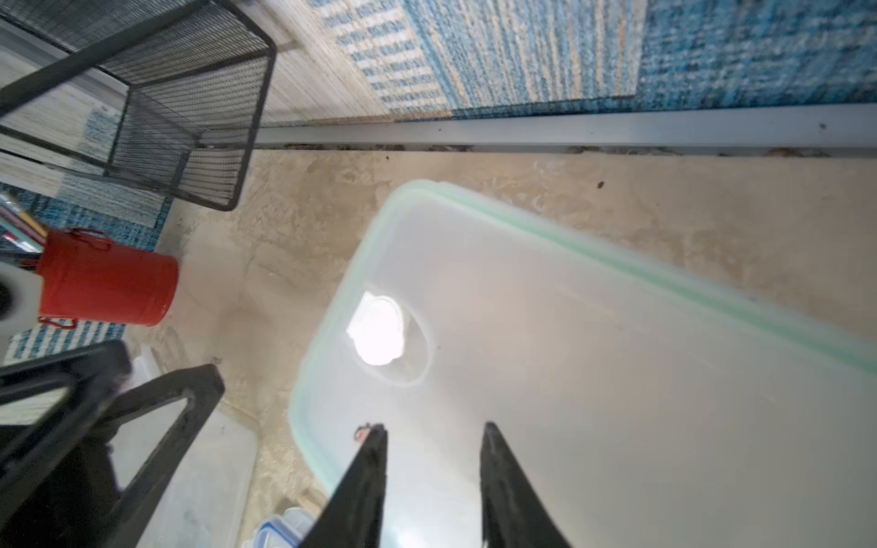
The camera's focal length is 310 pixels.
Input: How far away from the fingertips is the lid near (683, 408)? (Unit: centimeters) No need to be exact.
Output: 12 centimeters
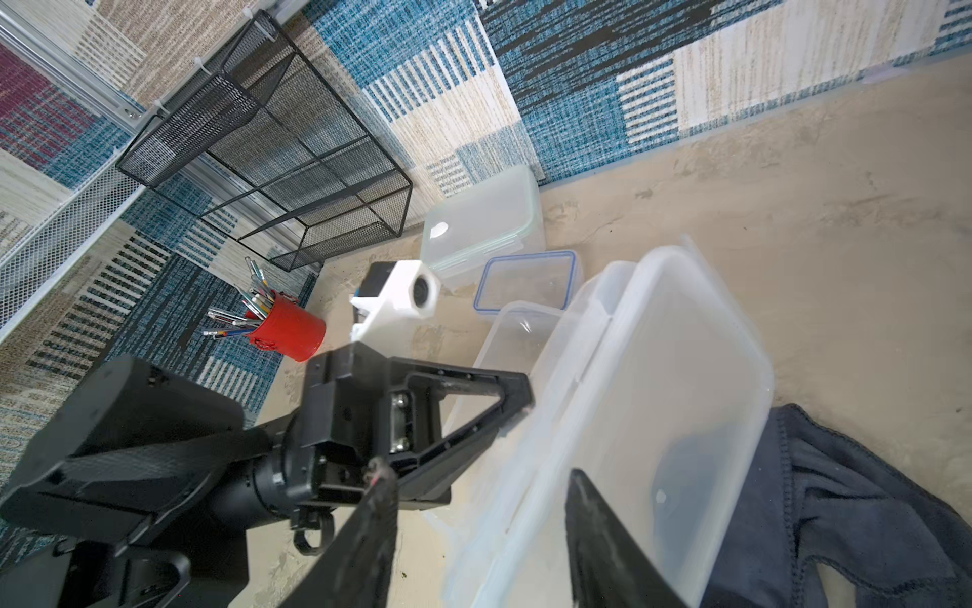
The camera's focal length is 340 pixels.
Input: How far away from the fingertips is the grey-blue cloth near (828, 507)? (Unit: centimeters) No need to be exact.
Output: 31 centimeters
